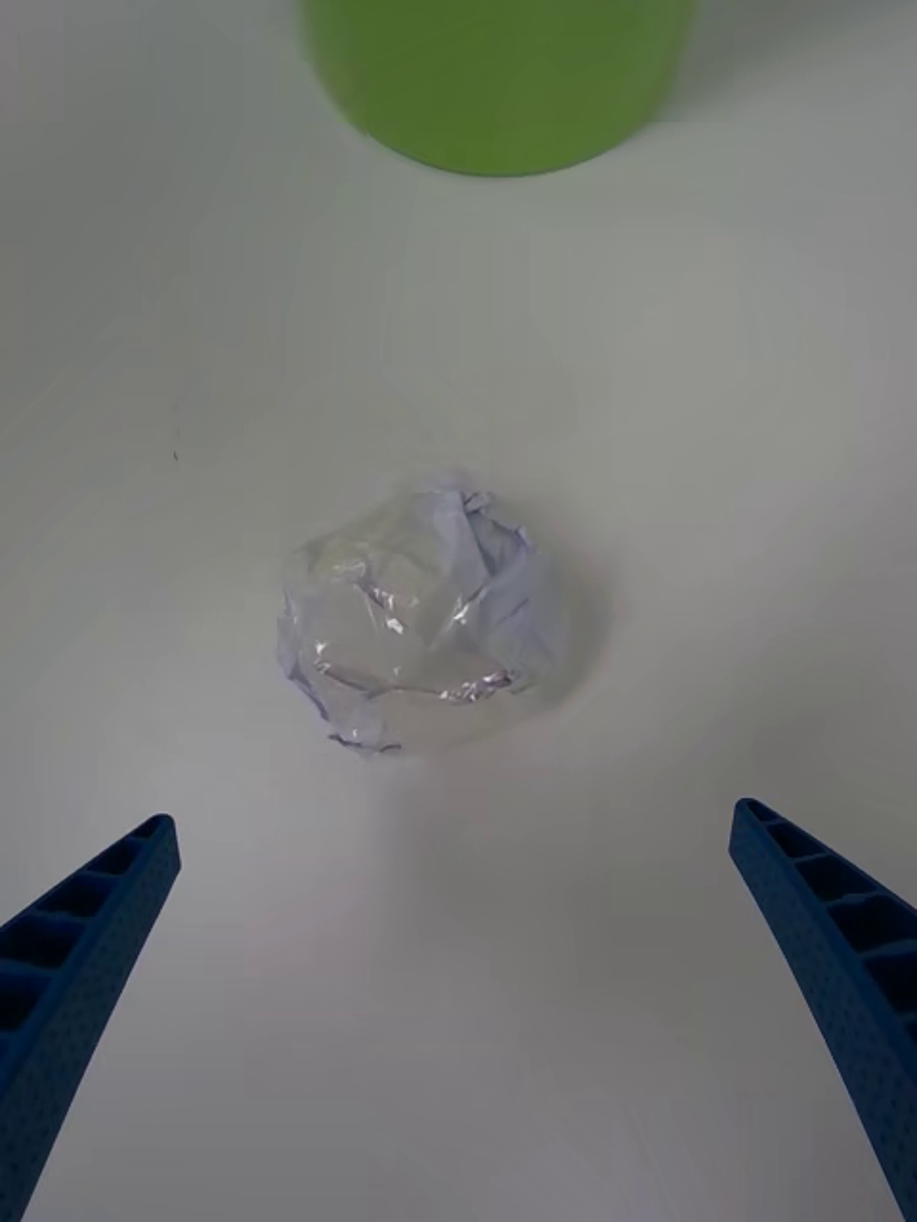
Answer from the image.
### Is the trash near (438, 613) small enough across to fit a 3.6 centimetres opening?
no

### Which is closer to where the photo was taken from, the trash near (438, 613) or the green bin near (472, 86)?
the trash

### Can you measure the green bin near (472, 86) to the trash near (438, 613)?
approximately 0.181 metres

